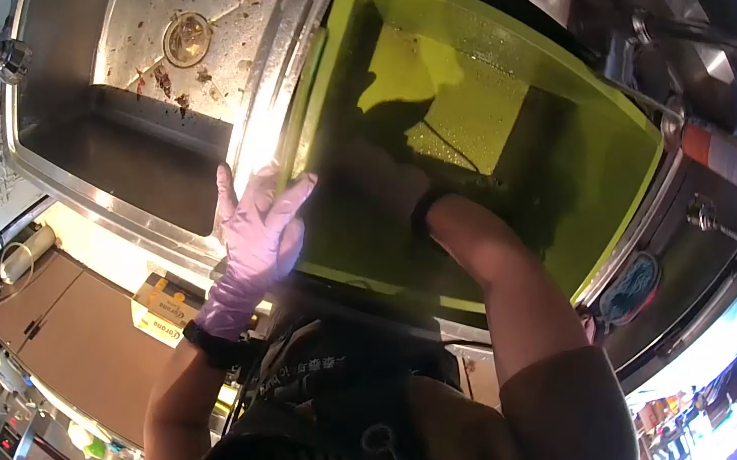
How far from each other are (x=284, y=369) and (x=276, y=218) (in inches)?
7.73

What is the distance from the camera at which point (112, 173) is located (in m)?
0.429

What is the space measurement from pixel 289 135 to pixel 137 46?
1.684 feet

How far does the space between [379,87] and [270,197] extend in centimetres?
30.7

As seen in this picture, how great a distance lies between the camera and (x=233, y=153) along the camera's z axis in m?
0.302

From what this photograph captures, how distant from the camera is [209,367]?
27.9 centimetres

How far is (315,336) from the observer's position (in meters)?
0.395

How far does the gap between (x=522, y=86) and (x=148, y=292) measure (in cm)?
168.1

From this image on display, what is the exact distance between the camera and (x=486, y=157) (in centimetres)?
55.5

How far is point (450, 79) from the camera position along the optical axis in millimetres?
483

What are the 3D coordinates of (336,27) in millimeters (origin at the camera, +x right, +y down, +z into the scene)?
(-26, -171, 221)

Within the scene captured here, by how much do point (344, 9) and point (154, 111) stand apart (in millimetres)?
623

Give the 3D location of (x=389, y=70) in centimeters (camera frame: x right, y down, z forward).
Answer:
(3.8, -26.7, 47.2)

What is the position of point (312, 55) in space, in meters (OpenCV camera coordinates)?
(-0.045, -0.142, 0.221)

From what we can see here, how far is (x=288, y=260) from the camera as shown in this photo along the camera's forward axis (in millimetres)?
326

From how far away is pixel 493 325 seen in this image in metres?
0.259

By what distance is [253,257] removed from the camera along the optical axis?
31.6 centimetres
